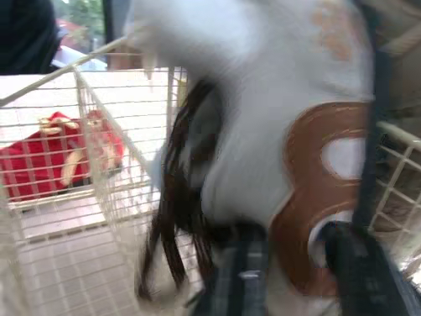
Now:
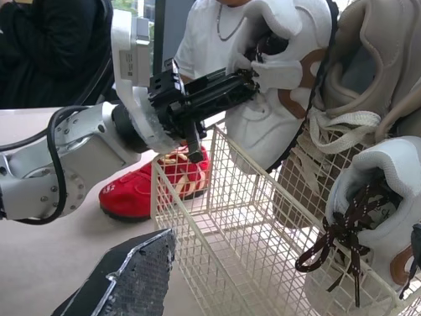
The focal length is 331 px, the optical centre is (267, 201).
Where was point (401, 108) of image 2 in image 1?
out of view
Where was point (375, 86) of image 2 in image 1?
out of view
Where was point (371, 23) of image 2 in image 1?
out of view
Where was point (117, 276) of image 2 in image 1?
on the gripper
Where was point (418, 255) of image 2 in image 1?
on the gripper
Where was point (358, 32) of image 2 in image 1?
out of view
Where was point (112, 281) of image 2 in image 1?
on the gripper
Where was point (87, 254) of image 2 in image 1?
out of view
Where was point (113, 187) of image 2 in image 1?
out of view
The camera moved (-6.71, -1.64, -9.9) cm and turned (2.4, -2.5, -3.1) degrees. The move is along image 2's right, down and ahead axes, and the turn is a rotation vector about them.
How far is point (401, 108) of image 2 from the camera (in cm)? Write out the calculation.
Match in image 1: out of view, so can't triangulate
Depth ≈ 22.5 cm
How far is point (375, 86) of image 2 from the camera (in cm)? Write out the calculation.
Match in image 1: out of view, so can't triangulate
Depth ≈ 25.2 cm
